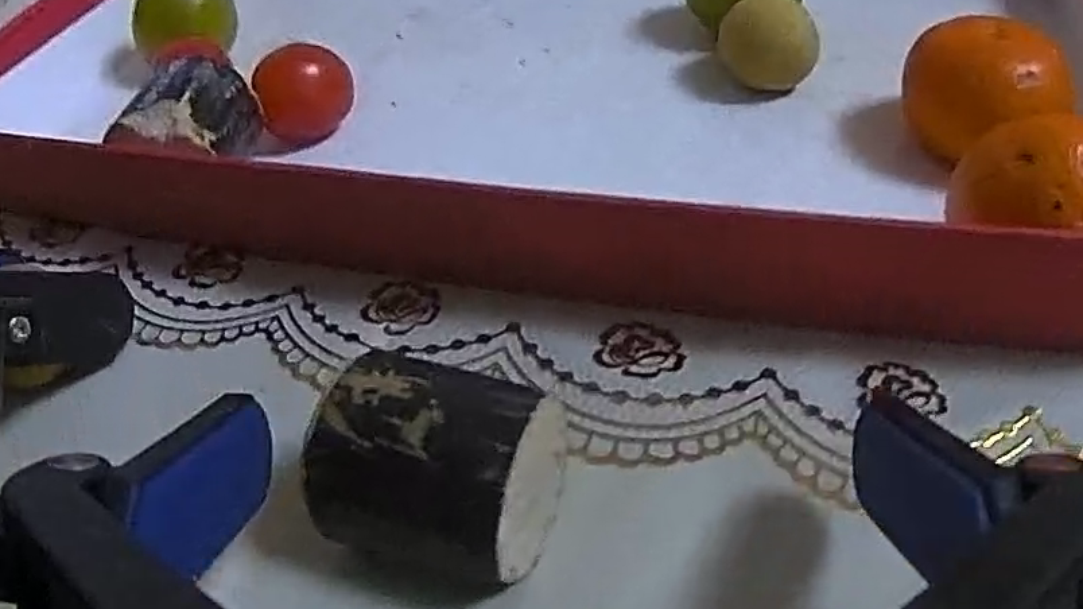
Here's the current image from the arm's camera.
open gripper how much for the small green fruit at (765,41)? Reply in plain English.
I'd say 2.6 cm.

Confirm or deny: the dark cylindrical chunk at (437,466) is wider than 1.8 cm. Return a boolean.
True

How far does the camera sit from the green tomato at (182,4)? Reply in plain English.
Close to 29.4 cm.

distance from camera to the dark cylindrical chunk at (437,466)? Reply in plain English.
About 14.6 cm.

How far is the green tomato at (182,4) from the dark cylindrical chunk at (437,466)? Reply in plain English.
Looks like 20.1 cm.

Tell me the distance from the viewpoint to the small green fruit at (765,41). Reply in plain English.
Around 26.7 cm.

